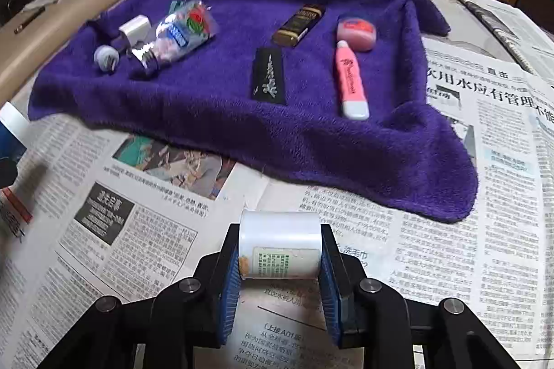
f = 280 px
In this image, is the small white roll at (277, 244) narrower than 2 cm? No.
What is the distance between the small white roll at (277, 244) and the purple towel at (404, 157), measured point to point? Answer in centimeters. ~7.2 cm.
